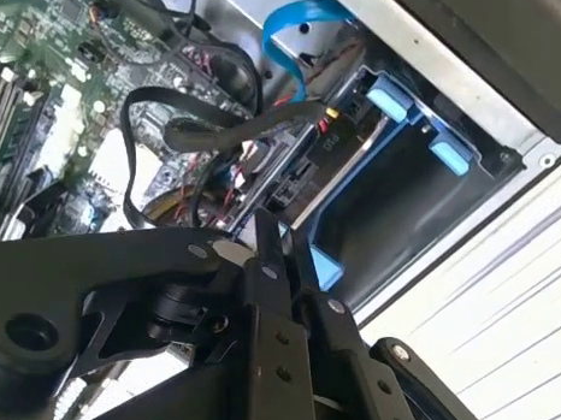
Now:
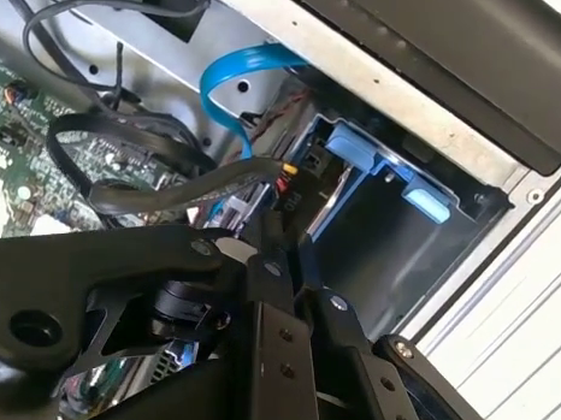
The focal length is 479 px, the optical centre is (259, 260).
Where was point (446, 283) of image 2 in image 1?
[455, 229]
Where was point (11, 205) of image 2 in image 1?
[87, 116]
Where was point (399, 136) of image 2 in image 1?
[432, 93]
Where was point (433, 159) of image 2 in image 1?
[460, 117]
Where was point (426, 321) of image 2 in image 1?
[432, 261]
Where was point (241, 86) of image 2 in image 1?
[303, 27]
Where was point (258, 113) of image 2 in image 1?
[316, 55]
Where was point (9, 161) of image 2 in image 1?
[88, 76]
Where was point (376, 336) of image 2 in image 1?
[391, 269]
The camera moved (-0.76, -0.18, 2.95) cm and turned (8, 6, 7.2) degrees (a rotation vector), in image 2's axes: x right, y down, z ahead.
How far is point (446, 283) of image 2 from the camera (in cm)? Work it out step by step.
Same point in image 1: (455, 229)
Lens distortion: small
With the camera's turn undone = (455, 229) rotated by (-8, -6, -7.2) degrees = (397, 275)
Shift in x = 397 - 446 = -49 px
Pixels from centre = 397 - 259 = 138 px
Depth = (focal length · move right - pixels from centre · move ahead) / shift = (479 · (-0.76) - 138 · 2.95) / (-49) = (-364.04 - 407.1) / (-49) = -771.14 / (-49) = 15.7 cm
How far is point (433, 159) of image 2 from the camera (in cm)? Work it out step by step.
Same point in image 1: (460, 117)
Lens distortion: small
With the camera's turn undone = (460, 117) rotated by (-8, -6, -7.2) degrees = (384, 172)
Shift in x = 384 - 433 = -49 px
Pixels from centre = 384 - 259 = 125 px
Depth = (focal length · move right - pixels from centre · move ahead) / shift = (479 · (-0.76) - 125 · 2.95) / (-49) = (-364.04 - 368.75) / (-49) = -732.79 / (-49) = 15.0 cm
